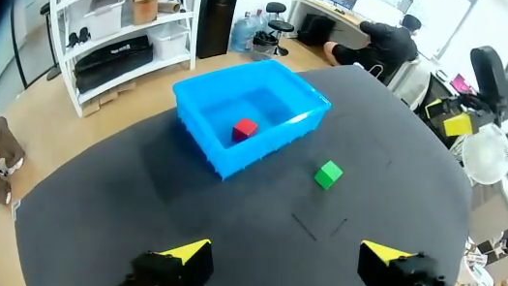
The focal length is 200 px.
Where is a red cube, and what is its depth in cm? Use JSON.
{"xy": [247, 126], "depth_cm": 31.4}
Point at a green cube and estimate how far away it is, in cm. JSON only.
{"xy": [328, 174], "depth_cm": 31.2}
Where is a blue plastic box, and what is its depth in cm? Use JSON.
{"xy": [263, 92], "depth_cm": 42.3}
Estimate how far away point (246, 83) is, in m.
0.382
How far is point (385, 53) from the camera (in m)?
1.495
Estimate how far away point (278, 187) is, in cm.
30.7
